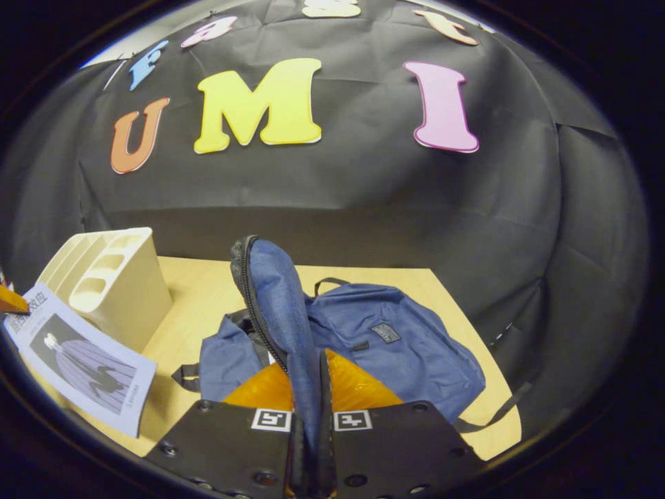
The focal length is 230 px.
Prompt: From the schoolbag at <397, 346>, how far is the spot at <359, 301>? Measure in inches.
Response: About 5 inches.

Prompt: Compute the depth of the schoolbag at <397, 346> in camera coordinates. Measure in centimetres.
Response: About 29 centimetres.

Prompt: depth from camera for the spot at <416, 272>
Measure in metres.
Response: About 0.60 metres.

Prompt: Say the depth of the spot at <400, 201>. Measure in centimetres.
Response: About 51 centimetres.

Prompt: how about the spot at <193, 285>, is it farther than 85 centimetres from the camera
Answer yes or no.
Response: No.

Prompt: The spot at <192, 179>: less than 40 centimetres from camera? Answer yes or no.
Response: No.

